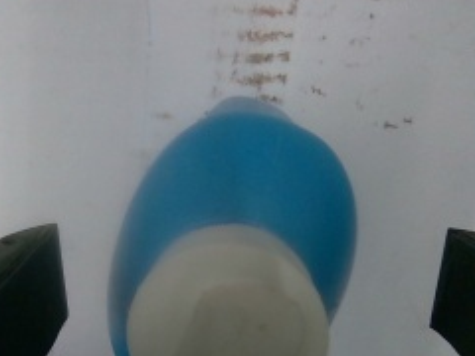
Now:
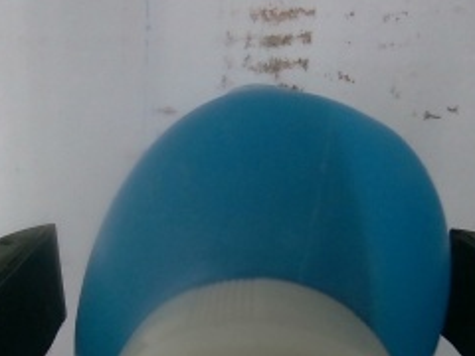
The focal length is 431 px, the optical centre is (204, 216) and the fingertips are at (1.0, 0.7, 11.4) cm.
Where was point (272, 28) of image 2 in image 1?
[256, 47]
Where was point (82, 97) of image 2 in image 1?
[89, 102]
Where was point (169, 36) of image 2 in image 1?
[167, 51]
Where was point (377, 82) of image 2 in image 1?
[344, 95]
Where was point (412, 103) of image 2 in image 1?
[374, 115]
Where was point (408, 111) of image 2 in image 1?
[371, 121]
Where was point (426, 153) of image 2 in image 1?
[385, 157]
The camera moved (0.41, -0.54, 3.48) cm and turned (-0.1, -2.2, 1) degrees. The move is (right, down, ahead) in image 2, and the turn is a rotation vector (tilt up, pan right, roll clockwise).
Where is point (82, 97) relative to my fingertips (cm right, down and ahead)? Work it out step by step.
Same point in image 1: (89, 102)
Lens distortion: small
Corrected for the turn = (89, 102) rotated by (0.1, 2.2, -1) degrees = (105, 104)
Disparity in x = 105 − 82 = 23 px
Pixels from centre = 105 − 204 = -99 px
Depth = (focal length × move right − pixels from centre × move ahead) ÷ disparity = (431 × 0.41 − (-99) × 3.48) ÷ 23 = (176.71 − (-344.52)) ÷ 23 = 521.23 ÷ 23 = 22.7 cm
Right of the camera = (x − centre x) × depth ÷ focal length = (82 − 204) × 22.7 ÷ 431 = -6.4 cm
Down from the camera = (y − centre y) × depth ÷ focal length = (97 − 216) × 22.7 ÷ 431 = -6.3 cm
Offset = (right, down, depth) − fingertips = (-6.4, -6.3, 22.7) − (1.0, 0.7, 11.4) = (-7.4, -7.0, 11.3) cm
Would closing now pinch that exact spot? no
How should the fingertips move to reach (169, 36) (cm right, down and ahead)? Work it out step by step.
Same point in image 1: (167, 51)
Lens distortion: small
Corrected for the turn = (167, 51) rotated by (0.1, 2.2, -1) degrees = (181, 51)
Disparity in y = 51 − 36 = 15 px
Pixels from centre = 51 − 216 = -165 px
Depth = (focal length × move down − pixels from centre × move ahead) ÷ disparity = (431 × (-0.54) − (-165) × 3.48) ÷ 15 = (-232.74 − (-574.2)) ÷ 15 = 341.46 ÷ 15 = 22.8 cm
Right of the camera = (x − centre x) × depth ÷ focal length = (169 − 204) × 22.8 ÷ 431 = -1.9 cm
Down from the camera = (y − centre y) × depth ÷ focal length = (36 − 216) × 22.8 ÷ 431 = -9.5 cm
Offset = (right, down, depth) − fingertips = (-1.9, -9.5, 22.8) − (1.0, 0.7, 11.4) = (-2.9, -10.2, 11.4) cm
Would closing now pinch that exact spot? no
